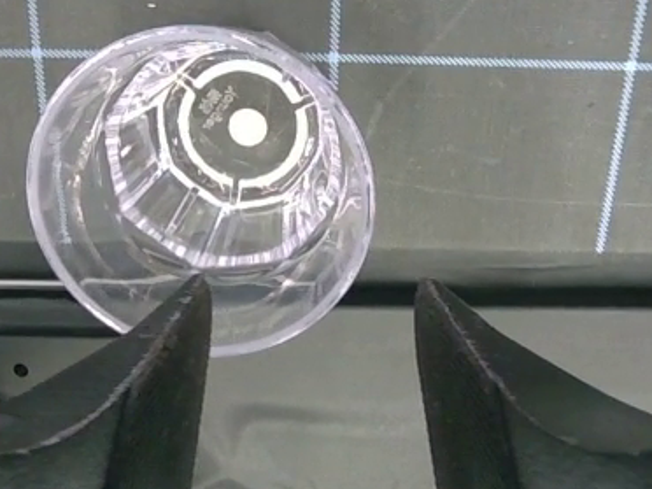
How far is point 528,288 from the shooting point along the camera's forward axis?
27.4 cm

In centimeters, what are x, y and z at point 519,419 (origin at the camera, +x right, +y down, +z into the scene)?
(2.2, 2.0, 7.9)

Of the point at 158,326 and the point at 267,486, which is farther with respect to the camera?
the point at 267,486

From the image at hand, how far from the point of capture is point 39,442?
6.9 centimetres

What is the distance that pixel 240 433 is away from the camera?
291 millimetres

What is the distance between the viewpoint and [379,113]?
0.244 meters

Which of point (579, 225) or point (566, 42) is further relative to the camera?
point (579, 225)

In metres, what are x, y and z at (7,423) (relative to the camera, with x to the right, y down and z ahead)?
(-0.036, 0.020, 0.077)

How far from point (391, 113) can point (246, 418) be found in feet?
0.456

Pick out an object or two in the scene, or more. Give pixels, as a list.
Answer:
- clear glass tumbler (204, 188)

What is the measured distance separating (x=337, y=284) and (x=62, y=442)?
0.349 feet

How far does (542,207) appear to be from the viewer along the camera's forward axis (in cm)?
25.7

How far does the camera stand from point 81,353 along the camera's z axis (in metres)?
0.274

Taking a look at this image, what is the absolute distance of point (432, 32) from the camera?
23.3 cm

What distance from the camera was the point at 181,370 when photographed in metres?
0.115

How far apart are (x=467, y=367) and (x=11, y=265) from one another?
8.79 inches

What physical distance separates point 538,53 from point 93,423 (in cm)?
20.5

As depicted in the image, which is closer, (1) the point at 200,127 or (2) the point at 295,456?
(1) the point at 200,127
